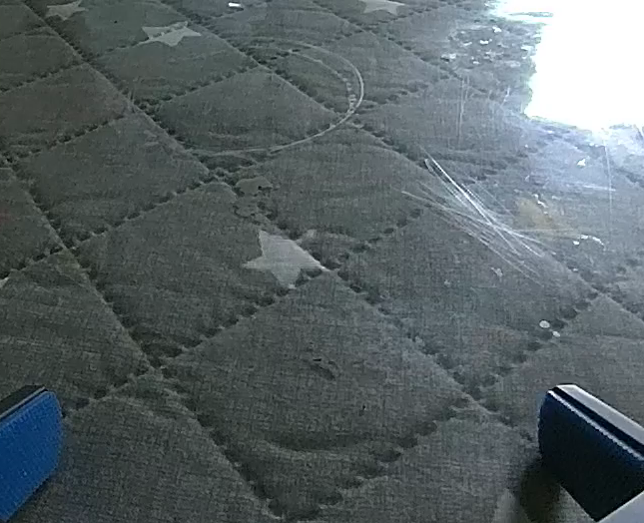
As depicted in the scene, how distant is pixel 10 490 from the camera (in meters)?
0.12

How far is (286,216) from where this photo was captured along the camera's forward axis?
0.716ft

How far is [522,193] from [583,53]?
0.402ft

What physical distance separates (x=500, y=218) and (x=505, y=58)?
11.5cm

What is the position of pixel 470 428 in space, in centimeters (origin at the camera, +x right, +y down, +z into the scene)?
(3.4, 3.8, 16.2)

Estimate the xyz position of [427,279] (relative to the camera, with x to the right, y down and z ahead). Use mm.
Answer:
(29, 5, 199)

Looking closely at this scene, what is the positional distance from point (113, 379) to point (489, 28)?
0.801 feet

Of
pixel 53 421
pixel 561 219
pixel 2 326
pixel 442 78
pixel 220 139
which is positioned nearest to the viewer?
pixel 53 421

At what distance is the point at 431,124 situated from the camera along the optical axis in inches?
10.22

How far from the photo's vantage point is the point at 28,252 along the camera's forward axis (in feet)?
0.67

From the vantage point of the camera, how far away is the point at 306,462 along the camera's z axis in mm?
155

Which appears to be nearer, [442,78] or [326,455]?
[326,455]

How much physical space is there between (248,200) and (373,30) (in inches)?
5.35

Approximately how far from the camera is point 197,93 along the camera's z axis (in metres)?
0.28

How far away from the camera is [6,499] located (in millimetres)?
119

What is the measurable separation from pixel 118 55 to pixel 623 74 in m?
0.22

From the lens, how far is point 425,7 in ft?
1.12

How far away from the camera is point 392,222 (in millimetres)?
218

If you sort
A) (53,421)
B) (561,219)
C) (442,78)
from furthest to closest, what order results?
(442,78) → (561,219) → (53,421)

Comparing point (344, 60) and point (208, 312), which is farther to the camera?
point (344, 60)

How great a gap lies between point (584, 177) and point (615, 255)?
41 mm

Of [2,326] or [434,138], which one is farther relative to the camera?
[434,138]

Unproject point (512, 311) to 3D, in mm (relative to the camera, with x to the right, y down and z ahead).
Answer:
(50, 14, 190)
